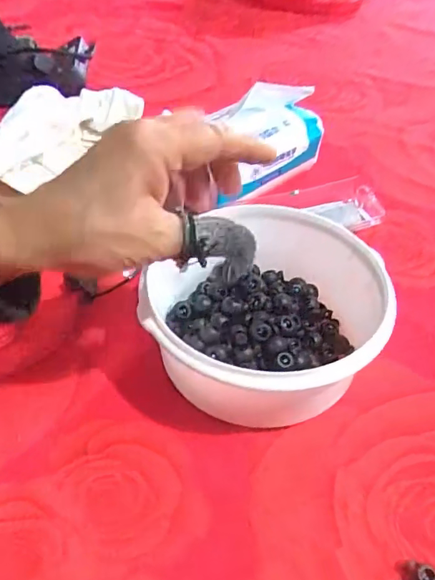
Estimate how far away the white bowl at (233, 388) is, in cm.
35.6
